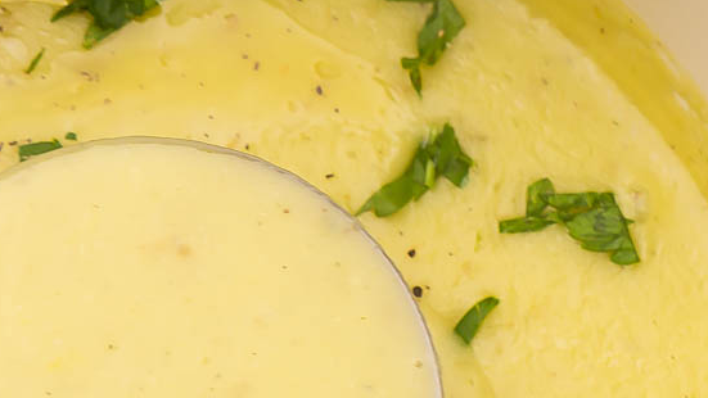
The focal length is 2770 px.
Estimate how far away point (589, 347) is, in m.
0.43
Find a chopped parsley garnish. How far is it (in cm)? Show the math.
Pixel: (578, 220)
Opposite edges: (527, 204), (631, 236)
Size in pixels = √((631 - 527)² + (236 - 204)²) = 109 px
Actual size ≈ 1.7 cm
Depth = focal length × actual size / size in pixels = 2770 × 1.7 / 109 = 43.2 cm
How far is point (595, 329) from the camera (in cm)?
42.8
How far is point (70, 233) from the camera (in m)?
0.40
